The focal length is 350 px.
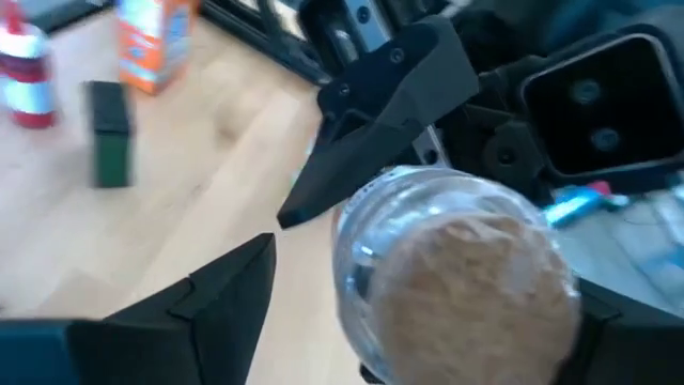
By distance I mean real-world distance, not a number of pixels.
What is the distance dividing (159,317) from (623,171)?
0.483 ft

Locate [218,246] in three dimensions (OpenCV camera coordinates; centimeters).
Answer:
(-11.4, 5.3, 32.7)

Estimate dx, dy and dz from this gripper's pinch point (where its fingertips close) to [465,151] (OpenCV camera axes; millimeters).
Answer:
(38, -34, 26)

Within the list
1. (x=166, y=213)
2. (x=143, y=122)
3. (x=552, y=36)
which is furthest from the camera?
(x=143, y=122)

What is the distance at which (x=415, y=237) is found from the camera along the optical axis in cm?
5.7

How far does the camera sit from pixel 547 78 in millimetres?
125

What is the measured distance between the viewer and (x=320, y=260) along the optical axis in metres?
0.368

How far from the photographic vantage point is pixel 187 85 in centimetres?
41.3

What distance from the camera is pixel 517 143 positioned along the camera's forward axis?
130mm

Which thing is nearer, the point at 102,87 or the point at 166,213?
the point at 102,87

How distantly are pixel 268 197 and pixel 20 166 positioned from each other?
212 mm

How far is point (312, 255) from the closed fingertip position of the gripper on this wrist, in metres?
0.267

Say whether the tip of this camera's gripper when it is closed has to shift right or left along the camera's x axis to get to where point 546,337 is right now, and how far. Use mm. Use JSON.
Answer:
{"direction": "right", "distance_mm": 24}

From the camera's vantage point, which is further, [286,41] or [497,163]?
[286,41]

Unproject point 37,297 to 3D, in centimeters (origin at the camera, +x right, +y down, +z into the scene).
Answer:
(-21.7, 7.7, 24.8)

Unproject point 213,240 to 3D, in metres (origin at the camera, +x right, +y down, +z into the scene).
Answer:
(-0.119, 0.047, 0.328)

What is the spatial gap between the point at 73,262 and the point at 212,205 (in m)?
0.119

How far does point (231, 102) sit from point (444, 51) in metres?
0.371

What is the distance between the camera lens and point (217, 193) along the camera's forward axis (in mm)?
356

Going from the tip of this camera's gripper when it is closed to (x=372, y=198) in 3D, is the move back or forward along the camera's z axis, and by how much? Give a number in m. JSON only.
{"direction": "back", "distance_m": 0.037}

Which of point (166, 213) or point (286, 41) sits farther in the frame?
point (286, 41)

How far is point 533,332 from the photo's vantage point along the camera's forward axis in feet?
0.186

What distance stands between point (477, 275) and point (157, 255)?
0.306 metres

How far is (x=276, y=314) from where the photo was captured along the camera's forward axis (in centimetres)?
31.8

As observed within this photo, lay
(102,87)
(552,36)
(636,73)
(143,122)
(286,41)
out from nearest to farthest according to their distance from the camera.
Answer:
(636,73), (552,36), (102,87), (143,122), (286,41)

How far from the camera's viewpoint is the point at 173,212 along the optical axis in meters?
0.325

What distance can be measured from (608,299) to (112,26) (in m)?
0.517
